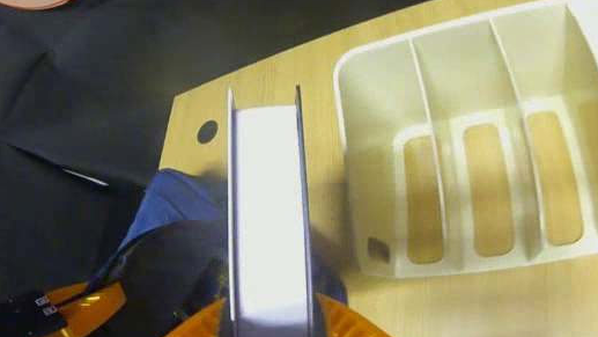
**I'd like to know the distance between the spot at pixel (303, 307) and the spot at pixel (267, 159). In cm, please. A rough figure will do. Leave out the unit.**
7

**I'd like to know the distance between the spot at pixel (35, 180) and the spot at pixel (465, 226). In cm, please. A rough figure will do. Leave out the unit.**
99

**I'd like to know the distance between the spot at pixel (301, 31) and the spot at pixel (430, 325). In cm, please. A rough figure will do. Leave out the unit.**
57

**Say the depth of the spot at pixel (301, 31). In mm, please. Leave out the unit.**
628

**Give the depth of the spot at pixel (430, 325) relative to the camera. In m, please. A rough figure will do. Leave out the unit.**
0.41

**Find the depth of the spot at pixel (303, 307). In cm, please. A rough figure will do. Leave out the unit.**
14

